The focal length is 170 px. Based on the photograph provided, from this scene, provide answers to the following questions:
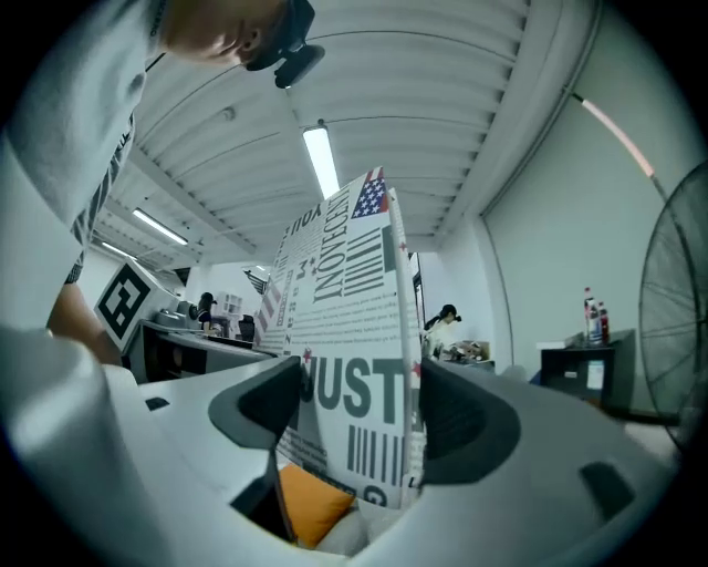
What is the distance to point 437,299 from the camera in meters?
2.97

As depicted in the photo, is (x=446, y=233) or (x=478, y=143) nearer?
(x=478, y=143)

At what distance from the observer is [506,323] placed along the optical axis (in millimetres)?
1375

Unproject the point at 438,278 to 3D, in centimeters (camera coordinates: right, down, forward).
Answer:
(156.0, -3.7, 287.9)

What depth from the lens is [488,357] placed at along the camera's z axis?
1.41 metres

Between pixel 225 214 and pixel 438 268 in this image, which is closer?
pixel 225 214

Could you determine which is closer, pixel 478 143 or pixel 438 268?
pixel 478 143

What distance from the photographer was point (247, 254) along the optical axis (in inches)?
122.98

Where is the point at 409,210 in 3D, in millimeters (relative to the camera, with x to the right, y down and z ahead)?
(812, -1003, 2248)

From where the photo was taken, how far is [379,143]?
132.0 cm

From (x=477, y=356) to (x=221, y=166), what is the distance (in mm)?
3544

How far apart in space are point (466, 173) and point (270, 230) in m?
3.00

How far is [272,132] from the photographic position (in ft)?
3.75

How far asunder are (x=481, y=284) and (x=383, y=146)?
1.79 m

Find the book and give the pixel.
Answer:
(349, 321)

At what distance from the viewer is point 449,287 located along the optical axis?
245.2cm

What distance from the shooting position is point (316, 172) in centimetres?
125.5

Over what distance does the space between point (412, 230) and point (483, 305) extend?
165.8 centimetres
